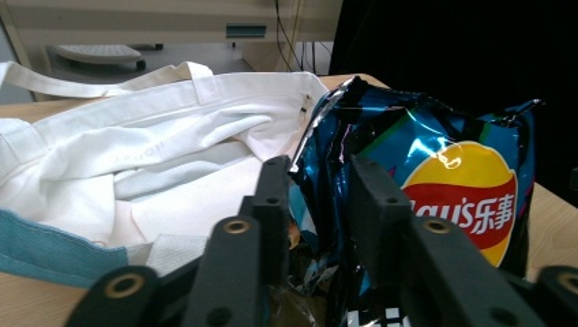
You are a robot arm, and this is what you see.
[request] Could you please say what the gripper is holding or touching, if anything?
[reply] The gripper's fingers appear to be around the edge of a shiny blue crisp bag.
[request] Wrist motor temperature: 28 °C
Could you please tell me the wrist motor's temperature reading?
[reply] The wrist motor temperature is 28 °C.
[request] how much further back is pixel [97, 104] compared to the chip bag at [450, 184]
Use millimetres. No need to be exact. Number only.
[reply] 165
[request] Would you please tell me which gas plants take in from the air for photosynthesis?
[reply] Carbon dioxide
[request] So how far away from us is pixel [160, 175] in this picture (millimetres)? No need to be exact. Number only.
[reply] 304
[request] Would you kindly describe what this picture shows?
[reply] A black gripper is at a shiny blue Lay's crisp bag, next to an open white fabric bag with a blue-green section on a wooden surface.
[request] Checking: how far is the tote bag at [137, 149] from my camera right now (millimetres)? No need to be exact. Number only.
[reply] 304
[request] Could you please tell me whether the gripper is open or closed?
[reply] Partly open
